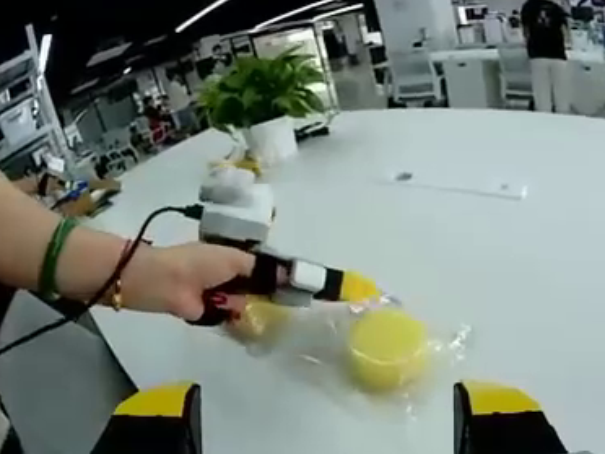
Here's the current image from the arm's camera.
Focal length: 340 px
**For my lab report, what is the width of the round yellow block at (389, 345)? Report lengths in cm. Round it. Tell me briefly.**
Best guess: 7 centimetres.

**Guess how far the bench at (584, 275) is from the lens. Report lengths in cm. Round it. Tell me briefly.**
Estimated at 33 centimetres.

